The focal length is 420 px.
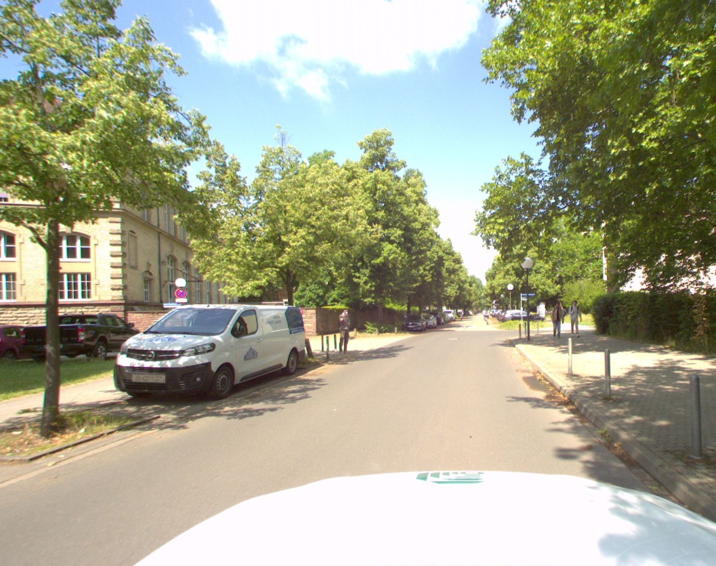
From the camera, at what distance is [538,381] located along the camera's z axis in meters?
8.51

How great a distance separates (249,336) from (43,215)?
4.17m

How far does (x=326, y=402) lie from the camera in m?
7.63

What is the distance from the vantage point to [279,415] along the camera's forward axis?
691 centimetres

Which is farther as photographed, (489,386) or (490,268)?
(490,268)

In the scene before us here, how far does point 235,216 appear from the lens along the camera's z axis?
14226 mm

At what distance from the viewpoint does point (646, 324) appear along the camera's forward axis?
47.9ft

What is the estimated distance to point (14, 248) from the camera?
1146 inches

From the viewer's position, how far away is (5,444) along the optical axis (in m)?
6.28

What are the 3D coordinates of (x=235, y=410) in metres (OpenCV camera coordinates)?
(-2.02, 2.20, 7.72)

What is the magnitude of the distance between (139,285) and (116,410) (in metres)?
26.3

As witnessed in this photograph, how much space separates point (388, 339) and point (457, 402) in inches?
753

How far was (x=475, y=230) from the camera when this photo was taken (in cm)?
1547

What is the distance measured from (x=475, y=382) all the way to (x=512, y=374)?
152 centimetres

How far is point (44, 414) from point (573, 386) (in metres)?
9.00

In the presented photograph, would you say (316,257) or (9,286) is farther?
(9,286)

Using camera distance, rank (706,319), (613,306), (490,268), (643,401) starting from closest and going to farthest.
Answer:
(643,401)
(706,319)
(613,306)
(490,268)

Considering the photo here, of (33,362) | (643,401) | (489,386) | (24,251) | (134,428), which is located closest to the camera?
(643,401)

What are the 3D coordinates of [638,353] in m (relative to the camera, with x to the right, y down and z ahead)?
(8.35, 2.04, 11.03)

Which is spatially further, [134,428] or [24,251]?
[24,251]

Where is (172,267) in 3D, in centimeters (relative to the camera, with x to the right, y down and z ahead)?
(-1390, -101, 3667)

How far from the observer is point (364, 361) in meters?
14.3

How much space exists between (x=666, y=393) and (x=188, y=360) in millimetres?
8363
